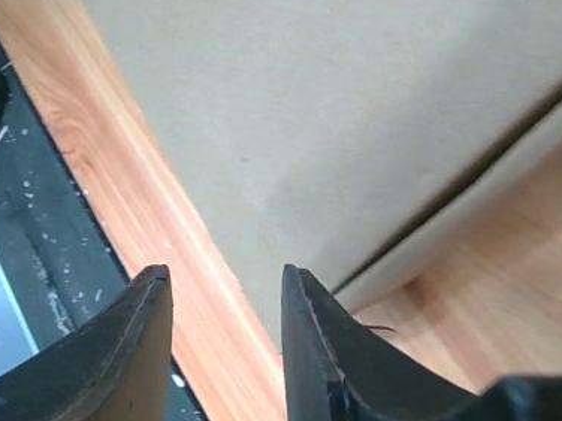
Comparing point [491, 327] with point [362, 414], the object at greater depth is point [491, 327].
The estimated depth of point [493, 327] from the camera is 0.168 m.
The depth at point [259, 147] is 0.174 m.
Of point [307, 294] and point [329, 279], the shallower in depth is point [307, 294].
Between point [259, 147] and point [362, 414], the distance is 0.116 m.
Point [493, 327] and point [458, 291] sit about 0.013 m from each other.
The straight-line distance between point [491, 327] and point [307, 294] is 0.071 m.
